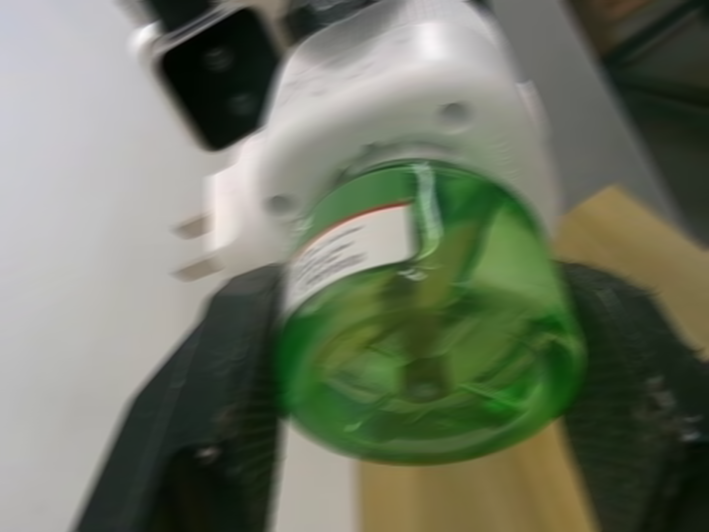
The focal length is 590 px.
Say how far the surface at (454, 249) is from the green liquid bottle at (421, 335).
11 mm
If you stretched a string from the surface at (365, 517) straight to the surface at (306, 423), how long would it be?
366 mm
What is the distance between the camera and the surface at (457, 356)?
76 mm
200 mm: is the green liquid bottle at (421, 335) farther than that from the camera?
no
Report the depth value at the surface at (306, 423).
83 mm
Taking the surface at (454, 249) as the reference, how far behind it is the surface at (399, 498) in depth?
339 mm
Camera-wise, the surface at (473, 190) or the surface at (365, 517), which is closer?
the surface at (473, 190)
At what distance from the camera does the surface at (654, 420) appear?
63 mm
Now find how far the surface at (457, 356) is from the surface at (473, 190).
24 mm
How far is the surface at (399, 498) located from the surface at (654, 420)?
377 mm
